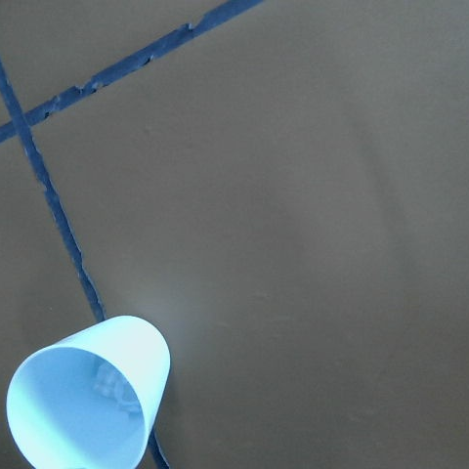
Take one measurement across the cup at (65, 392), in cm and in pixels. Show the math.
Real size ≈ 8.0 cm
Edge pixels: (8, 392), (162, 392)
Size in pixels = 162 - 8 = 154 px
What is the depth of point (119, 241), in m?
0.296
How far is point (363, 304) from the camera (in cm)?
26.6
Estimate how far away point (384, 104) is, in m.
0.250
